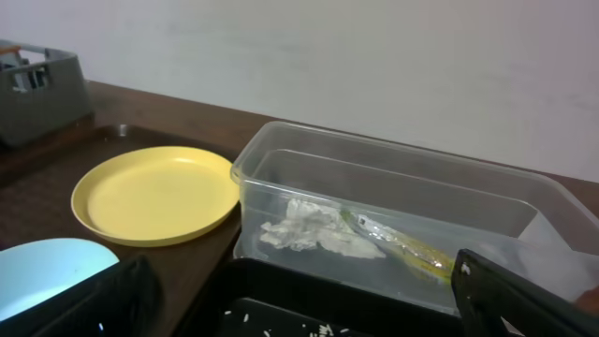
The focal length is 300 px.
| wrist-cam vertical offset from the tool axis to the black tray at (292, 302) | Down: 140 millimeters |
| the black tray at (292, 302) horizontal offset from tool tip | Left: 4 millimeters |
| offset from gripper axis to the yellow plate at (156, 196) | Left: 171 millimeters, down: 113 millimeters |
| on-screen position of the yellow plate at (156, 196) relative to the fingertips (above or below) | Above |
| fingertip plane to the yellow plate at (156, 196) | 245 millimeters |
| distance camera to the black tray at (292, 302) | 257 millimeters |
